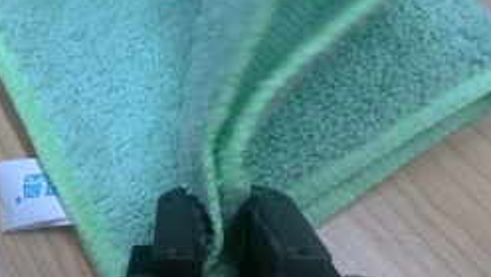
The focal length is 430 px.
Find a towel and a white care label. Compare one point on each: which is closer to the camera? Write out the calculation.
Towel: pixel (299, 113), depth ≈ 9.8 cm
White care label: pixel (28, 196), depth ≈ 12.3 cm
Compare the depths: 9.8 < 12.3
Closer to the camera: towel
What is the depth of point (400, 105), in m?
0.09
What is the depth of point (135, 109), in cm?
10.9
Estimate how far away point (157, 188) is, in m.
0.10
